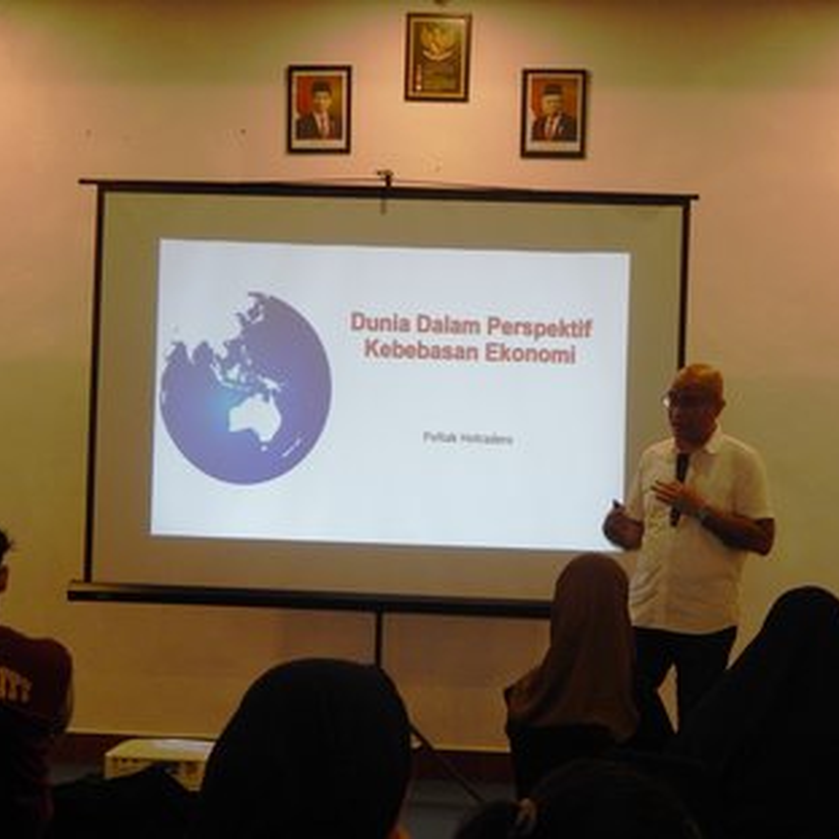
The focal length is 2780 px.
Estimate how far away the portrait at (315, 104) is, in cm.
1101.0
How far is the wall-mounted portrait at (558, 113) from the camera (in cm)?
1093.0
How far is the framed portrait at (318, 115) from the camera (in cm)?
1101.0
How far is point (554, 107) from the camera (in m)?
10.918
